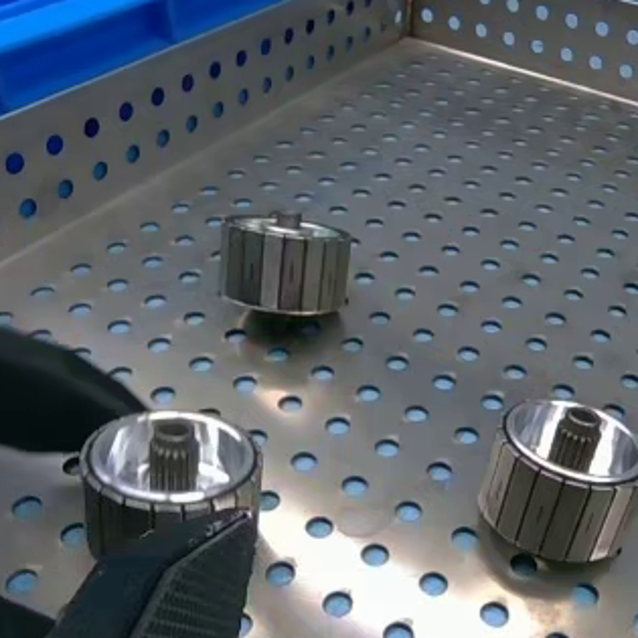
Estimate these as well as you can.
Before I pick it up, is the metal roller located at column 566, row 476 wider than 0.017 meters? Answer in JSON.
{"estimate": true}
